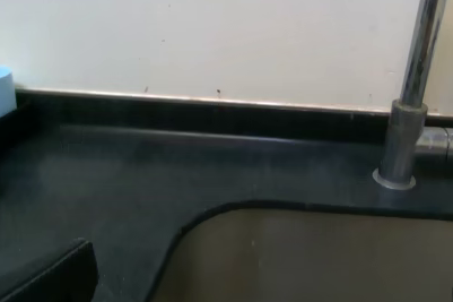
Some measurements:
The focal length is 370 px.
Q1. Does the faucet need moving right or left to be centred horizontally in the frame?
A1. left

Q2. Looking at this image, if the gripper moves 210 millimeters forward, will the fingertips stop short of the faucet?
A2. yes

